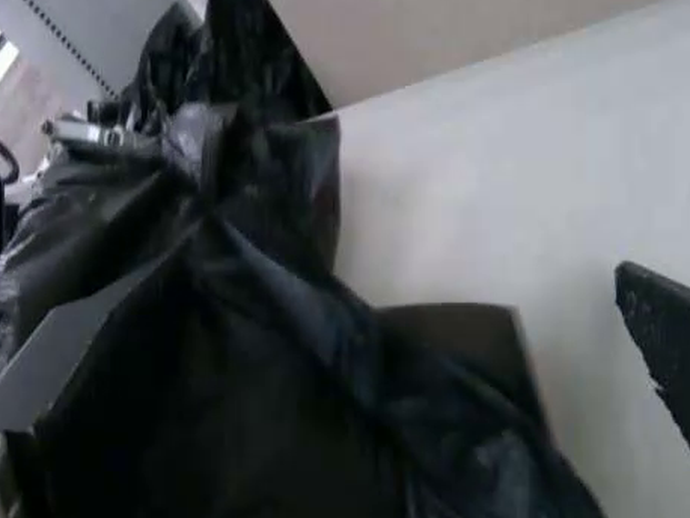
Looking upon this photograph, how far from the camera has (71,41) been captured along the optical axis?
1.167 metres

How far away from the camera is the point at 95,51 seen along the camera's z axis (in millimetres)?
1202

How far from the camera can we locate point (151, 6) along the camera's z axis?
1.254m

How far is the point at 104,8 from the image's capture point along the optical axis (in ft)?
3.909

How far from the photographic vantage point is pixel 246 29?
906 mm
